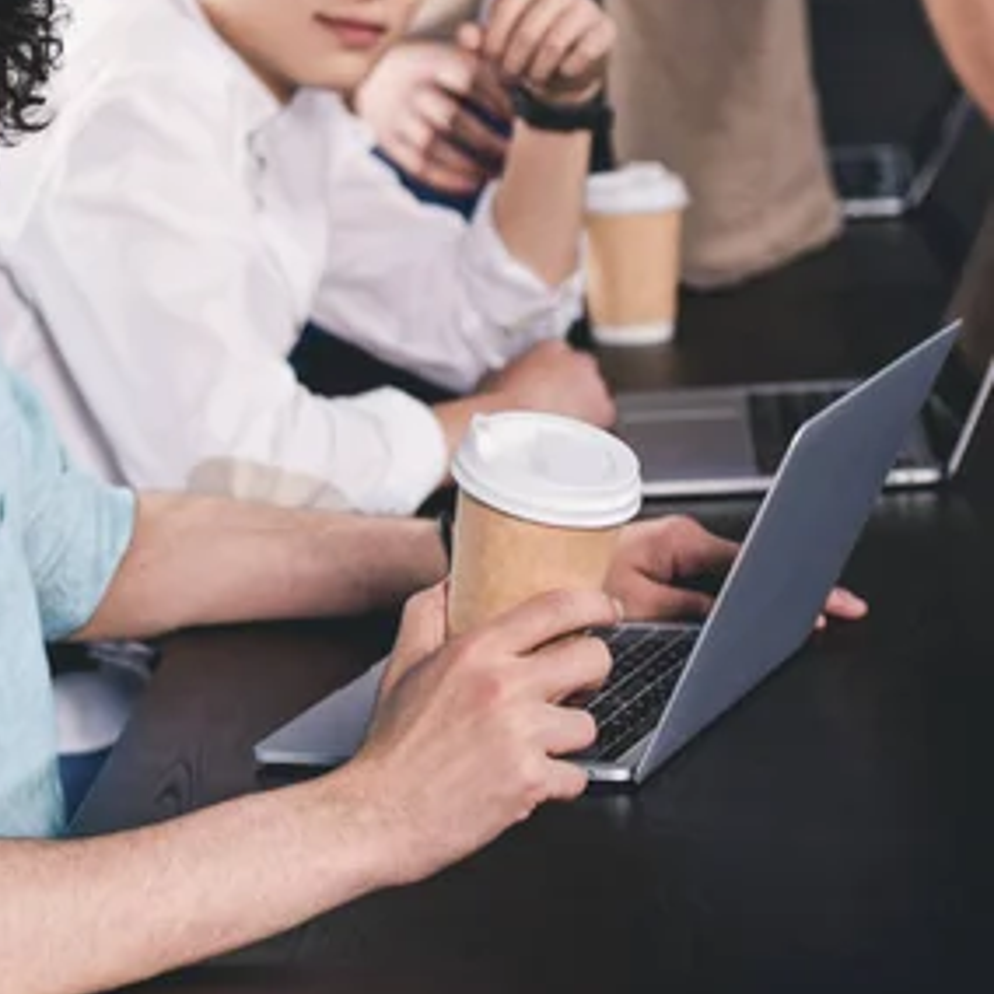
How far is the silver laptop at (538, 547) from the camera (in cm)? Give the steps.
Edges: (256, 758), (955, 327)
Physical span ≈ 43.8 cm
Span in the image = √((955 − 256)² + (758 − 327)²) = 821 px
Focal length ≈ 2910 px
Distance from the camera = focal length × physical span / span in the image = 2910 × 43.8 / 821 = 155.2 cm
